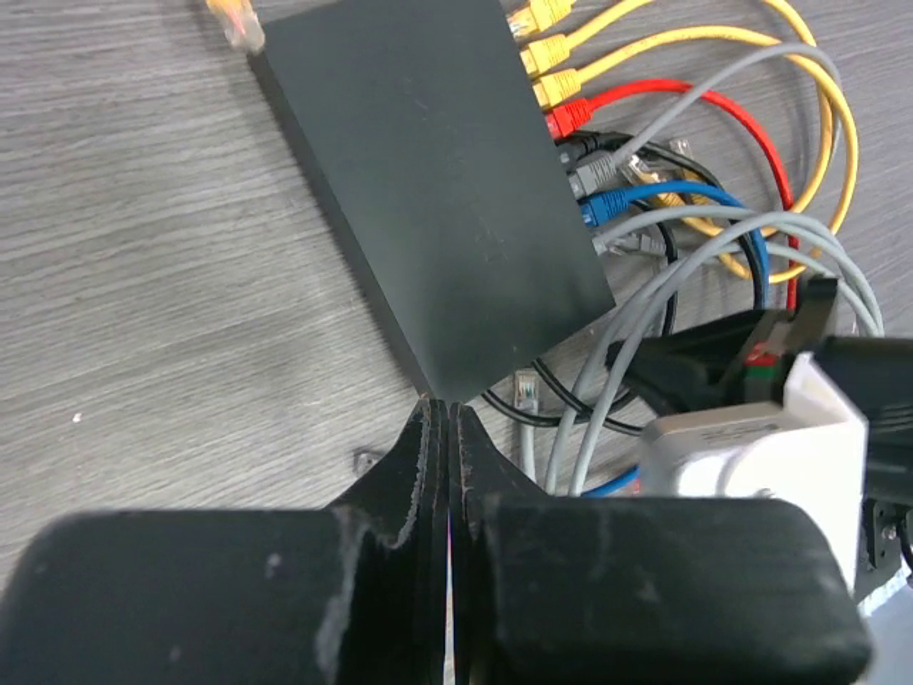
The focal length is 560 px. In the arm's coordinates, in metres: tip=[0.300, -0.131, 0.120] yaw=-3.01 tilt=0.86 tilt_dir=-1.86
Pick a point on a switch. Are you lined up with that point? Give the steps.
Switch: at (427, 186)
Spot straight below the gripper: (341, 361)
Gap right in the picture ~ 0.029 m
Gap up in the picture ~ 0.073 m
Picture right, in the arm's axes = (cos(yaw), sin(yaw)) = (cos(-3.01), sin(-3.01)) = (-0.991, -0.131)
Picture up, in the arm's axes = (-sin(yaw), cos(yaw)) = (0.131, -0.991)
Move = gap right * picture right + gap up * picture up = 0.029 * (-0.991, -0.131) + 0.073 * (0.131, -0.991) = (-0.019, -0.076) m
Target = tip + move = (0.300, -0.131) + (-0.019, -0.076) = (0.281, -0.207) m
Length of the move = sqrt((-0.019)**2 + (-0.076)**2) = 0.078 m
Lined up (within 0.02 m)? 0.078 >= 0.02, so no
